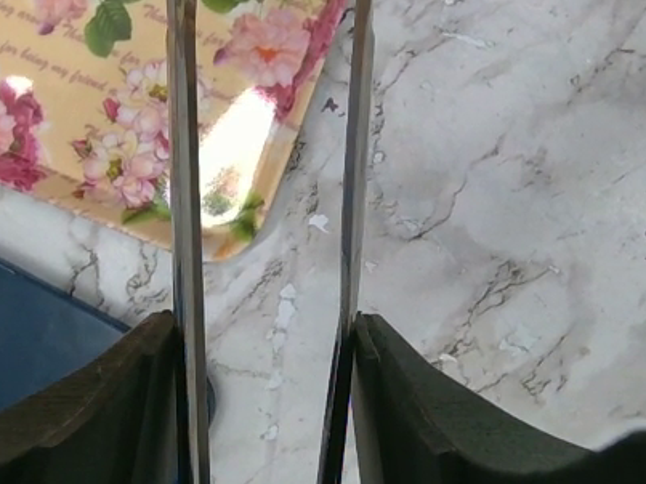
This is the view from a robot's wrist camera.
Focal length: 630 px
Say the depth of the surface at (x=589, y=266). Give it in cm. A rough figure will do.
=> 25 centimetres or so.
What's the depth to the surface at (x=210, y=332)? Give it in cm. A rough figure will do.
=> 27 centimetres.
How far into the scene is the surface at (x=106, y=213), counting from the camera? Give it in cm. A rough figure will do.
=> I'd say 25 centimetres.
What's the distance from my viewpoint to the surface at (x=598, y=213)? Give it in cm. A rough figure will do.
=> The depth is 25 centimetres.
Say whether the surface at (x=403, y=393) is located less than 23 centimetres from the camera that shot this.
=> yes
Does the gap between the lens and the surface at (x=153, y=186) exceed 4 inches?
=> yes
